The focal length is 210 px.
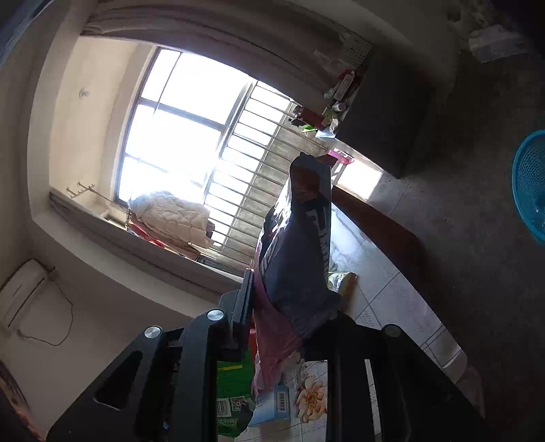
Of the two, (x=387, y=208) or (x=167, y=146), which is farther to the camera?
(x=167, y=146)

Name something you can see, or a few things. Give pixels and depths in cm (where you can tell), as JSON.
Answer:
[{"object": "blue basket", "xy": [531, 183]}, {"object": "pink snack bag", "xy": [292, 258], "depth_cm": 8.3}]

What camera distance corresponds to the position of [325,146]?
7.074 ft

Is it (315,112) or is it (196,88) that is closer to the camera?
(315,112)

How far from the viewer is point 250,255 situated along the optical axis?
8.933ft

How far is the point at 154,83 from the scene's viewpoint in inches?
73.45

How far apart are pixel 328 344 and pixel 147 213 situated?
7.316 feet

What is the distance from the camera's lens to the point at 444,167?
608 mm

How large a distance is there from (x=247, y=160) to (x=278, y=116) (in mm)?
598

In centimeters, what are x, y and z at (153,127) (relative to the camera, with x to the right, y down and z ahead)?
(-145.4, -120.5, 209.5)

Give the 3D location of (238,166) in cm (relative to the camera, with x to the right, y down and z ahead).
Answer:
(-35.3, -64.2, 223.3)

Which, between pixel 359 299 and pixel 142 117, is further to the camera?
pixel 142 117

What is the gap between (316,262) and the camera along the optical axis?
0.269 feet

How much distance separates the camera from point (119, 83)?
5.670 feet

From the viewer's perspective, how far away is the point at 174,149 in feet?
7.246

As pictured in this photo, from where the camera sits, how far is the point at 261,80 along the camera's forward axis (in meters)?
0.971

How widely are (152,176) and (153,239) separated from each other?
3.175 feet

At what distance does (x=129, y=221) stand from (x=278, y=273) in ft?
8.370
